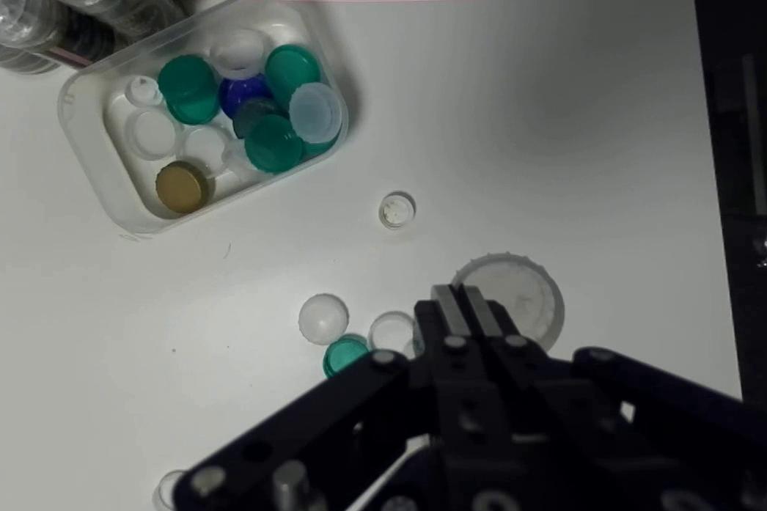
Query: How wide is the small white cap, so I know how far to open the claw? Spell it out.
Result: three centimetres
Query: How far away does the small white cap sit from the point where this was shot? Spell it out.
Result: forty centimetres
